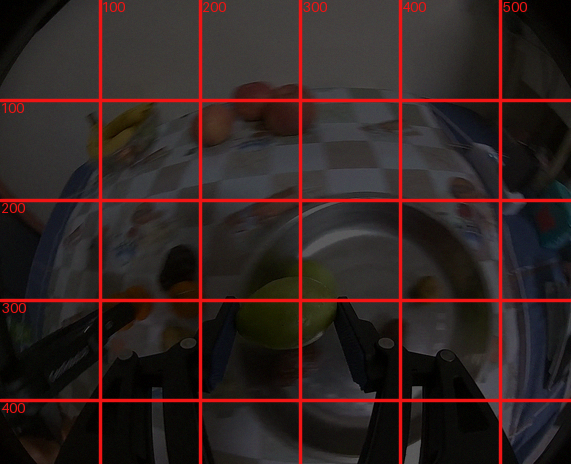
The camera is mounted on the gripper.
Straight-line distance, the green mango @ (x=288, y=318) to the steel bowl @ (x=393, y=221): 155 mm.
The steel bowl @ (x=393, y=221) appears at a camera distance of 196 mm.
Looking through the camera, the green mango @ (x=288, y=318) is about 98 mm away.
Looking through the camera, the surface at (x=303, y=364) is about 145 mm away.
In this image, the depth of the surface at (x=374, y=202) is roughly 192 mm.
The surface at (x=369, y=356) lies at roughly 74 mm from the camera.
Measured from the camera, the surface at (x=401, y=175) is 225 mm away.
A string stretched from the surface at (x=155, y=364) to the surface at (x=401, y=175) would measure 279 mm.
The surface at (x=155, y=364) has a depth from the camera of 65 mm.
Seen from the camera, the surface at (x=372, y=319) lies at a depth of 175 mm.
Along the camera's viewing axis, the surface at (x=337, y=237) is 209 mm out.
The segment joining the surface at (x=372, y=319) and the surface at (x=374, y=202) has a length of 108 mm.
